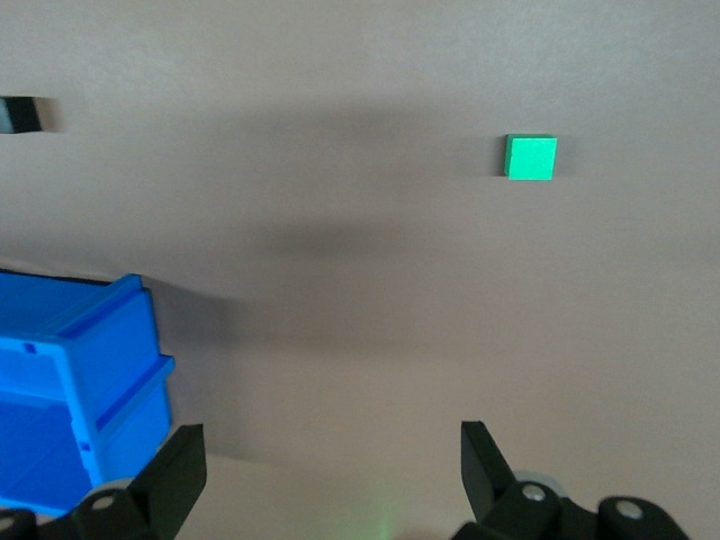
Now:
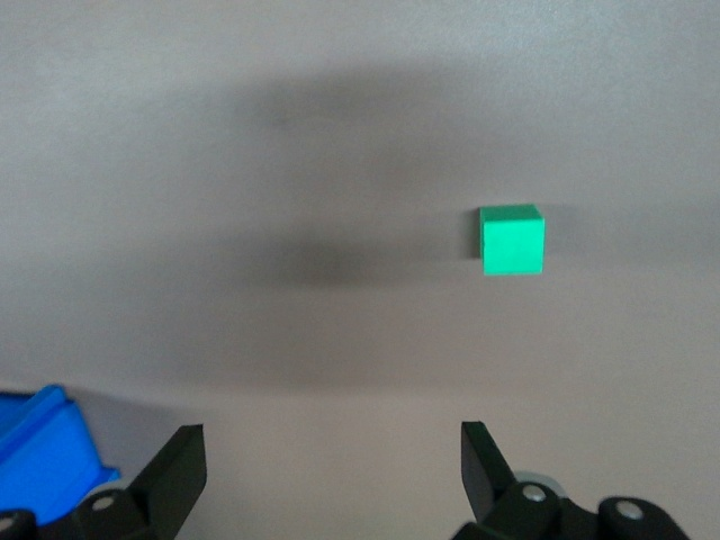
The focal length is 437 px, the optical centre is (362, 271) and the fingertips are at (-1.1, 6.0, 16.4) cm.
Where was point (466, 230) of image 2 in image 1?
[495, 151]
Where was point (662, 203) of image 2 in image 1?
[644, 134]
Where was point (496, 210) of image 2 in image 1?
[520, 135]
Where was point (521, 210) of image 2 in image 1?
[539, 135]
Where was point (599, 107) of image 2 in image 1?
[601, 62]
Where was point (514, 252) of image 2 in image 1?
[532, 162]
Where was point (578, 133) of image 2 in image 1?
[585, 80]
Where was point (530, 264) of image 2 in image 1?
[543, 173]
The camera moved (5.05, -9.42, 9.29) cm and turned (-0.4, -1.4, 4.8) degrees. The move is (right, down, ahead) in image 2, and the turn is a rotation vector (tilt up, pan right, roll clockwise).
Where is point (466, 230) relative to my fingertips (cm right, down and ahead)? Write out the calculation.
Match in image 1: (495, 151)
Lens distortion: small
Without the rotation = (495, 151) rotated by (0.4, 1.4, -4.8) degrees = (496, 136)
Shift in y = 136 - 230 = -94 px
Pixels from centre = 136 - 271 = -135 px
Depth = (focal length × move down - pixels from centre × move ahead) / shift = (437 × (-9.42) - (-135) × 9.29) / (-94) = (-4116.54 - (-1254.15)) / (-94) = -2862.39 / (-94) = 30.5 cm
Right of the camera = (x - centre x) × depth / focal length = (466 - 362) × 30.5 / 437 = 7.3 cm
Down from the camera = (y - centre y) × depth / focal length = (230 - 271) × 30.5 / 437 = -2.9 cm
Offset = (right, down, depth) - fingertips = (7.3, -2.9, 30.5) - (-1.1, 6.0, 16.4) = (8.4, -8.9, 14.1) cm
Between the fingers? no
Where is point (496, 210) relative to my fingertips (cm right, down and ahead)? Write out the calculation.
Match in image 1: (520, 135)
Lens distortion: small
Without the rotation = (520, 135) rotated by (0.4, 1.4, -4.8) degrees = (520, 117)
Shift in y = 117 - 210 = -93 px
Pixels from centre = 117 - 271 = -154 px
Depth = (focal length × move down - pixels from centre × move ahead) / shift = (437 × (-9.42) - (-154) × 9.29) / (-93) = (-4116.54 - (-1430.66)) / (-93) = -2685.88 / (-93) = 28.9 cm
Right of the camera = (x - centre x) × depth / focal length = (496 - 362) × 28.9 / 437 = 8.9 cm
Down from the camera = (y - centre y) × depth / focal length = (210 - 271) × 28.9 / 437 = -4.0 cm
Offset = (right, down, depth) - fingertips = (8.9, -4.0, 28.9) - (-1.1, 6.0, 16.4) = (10.0, -10.0, 12.5) cm
Between the fingers? no
